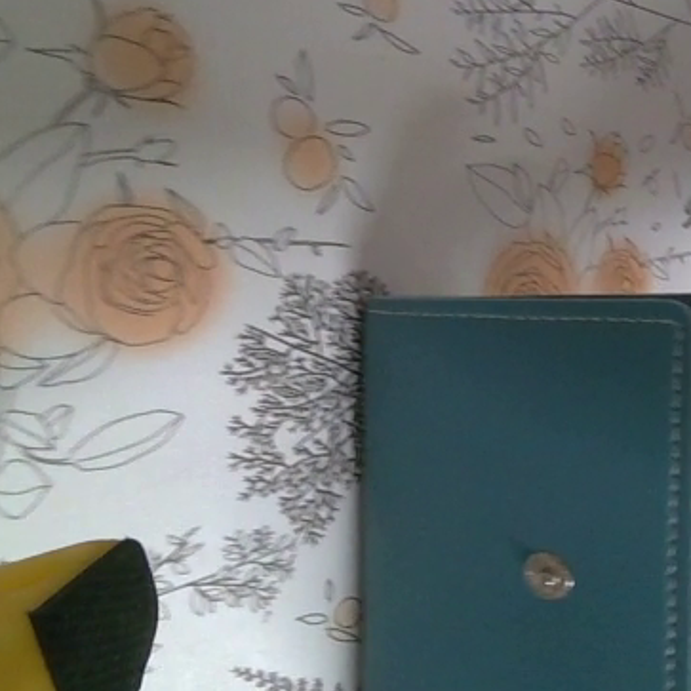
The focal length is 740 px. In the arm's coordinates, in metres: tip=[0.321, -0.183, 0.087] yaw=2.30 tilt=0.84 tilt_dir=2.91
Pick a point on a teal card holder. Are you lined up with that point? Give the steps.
Teal card holder: pixel (532, 528)
Spot straight below the gripper: (216, 472)
Error right in the image ≈ 0.043 m
Error up in the image ≈ -0.010 m
Image right, in the arm's axes = (cos(yaw), sin(yaw)) = (cos(2.30), sin(2.30)) = (-0.666, 0.746)
Image up, in the arm's axes = (-sin(yaw), cos(yaw)) = (-0.746, -0.666)
Move = error right * image right + error up * image up = 0.043 * (-0.666, 0.746) + (-0.010) * (-0.746, -0.666) = (-0.021, 0.039) m
New position = tip + move = (0.321, -0.183) + (-0.021, 0.039) = (0.300, -0.144) m
Distance to move = sqrt((-0.021)^2 + 0.039^2) = 0.044 m
Lined up (within 0.02 m)? 0.044 >= 0.02, so no
